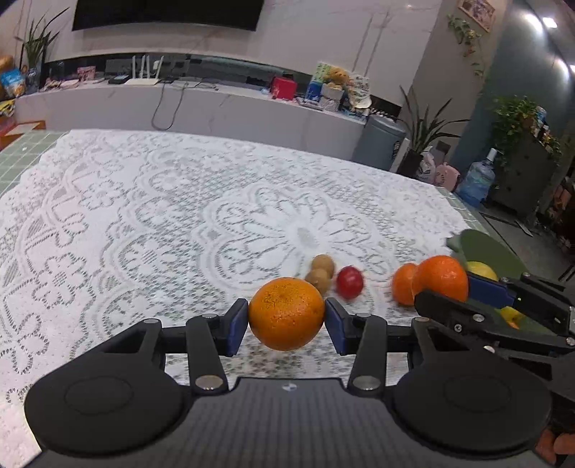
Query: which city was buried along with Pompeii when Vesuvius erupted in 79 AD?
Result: Herculaneum was buried in the same eruption.
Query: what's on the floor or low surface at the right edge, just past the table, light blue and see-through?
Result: a clear blue plastic bottle or jug
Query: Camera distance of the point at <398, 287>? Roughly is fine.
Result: ~0.27 meters.
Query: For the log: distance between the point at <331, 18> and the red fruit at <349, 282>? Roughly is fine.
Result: ~1.78 meters.
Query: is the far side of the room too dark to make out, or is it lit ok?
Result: It's lit well enough to make out the plants and shelf at the back.
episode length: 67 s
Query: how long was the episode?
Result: 67 s
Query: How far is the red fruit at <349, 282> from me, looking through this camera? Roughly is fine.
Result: ~0.26 meters.
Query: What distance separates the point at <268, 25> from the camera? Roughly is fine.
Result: ~1.24 meters.
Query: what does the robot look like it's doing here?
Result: It seems to be picking up round fruit from a table, with one piece held in the gripper.
